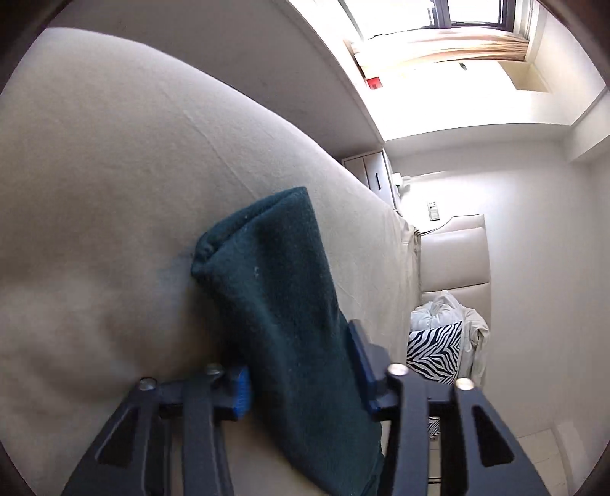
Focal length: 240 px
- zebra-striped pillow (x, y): (435, 350)
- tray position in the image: not in frame
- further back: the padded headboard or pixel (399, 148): pixel (399, 148)
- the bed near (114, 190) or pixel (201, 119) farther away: pixel (201, 119)
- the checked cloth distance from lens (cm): not found
